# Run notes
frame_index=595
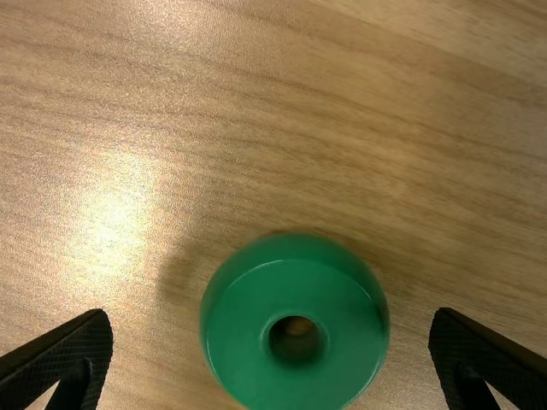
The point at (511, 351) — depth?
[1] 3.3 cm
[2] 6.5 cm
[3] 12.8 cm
[2]
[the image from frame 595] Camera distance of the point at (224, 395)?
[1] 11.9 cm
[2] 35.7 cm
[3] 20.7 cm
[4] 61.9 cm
[1]
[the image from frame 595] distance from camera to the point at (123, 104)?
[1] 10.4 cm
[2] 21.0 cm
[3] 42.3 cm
[1]
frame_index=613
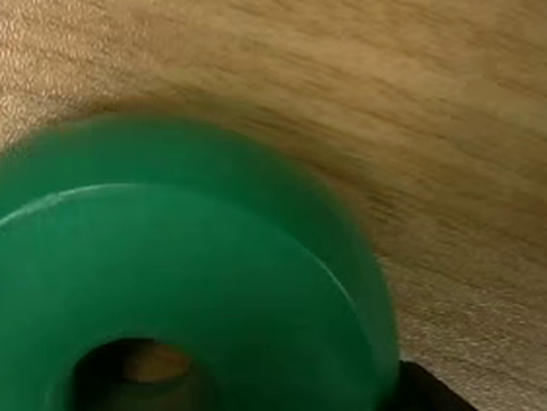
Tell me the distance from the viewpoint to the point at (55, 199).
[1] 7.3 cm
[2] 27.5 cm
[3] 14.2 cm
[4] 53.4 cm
[1]
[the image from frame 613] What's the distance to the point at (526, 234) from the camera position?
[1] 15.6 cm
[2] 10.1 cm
[2]
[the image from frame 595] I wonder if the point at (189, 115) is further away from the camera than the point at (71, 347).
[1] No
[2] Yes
[2]
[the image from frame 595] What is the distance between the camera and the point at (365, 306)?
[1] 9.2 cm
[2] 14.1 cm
[1]
